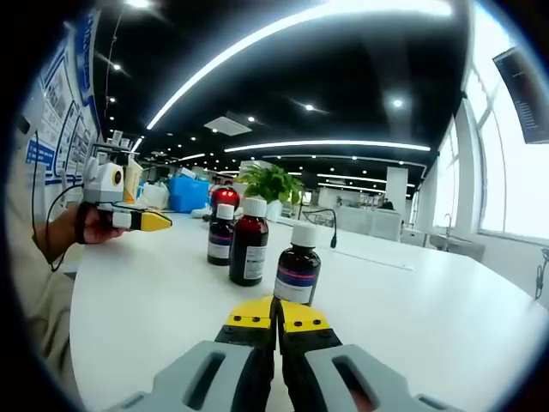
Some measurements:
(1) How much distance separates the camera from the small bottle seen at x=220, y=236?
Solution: 27.4 centimetres
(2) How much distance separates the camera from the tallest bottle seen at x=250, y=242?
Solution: 22.3 centimetres
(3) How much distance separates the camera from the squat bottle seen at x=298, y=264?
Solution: 17.6 centimetres
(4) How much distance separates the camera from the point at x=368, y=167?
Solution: 487.7 centimetres
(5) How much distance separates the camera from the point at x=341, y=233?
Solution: 89.6 centimetres
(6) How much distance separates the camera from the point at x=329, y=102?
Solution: 278.6 centimetres
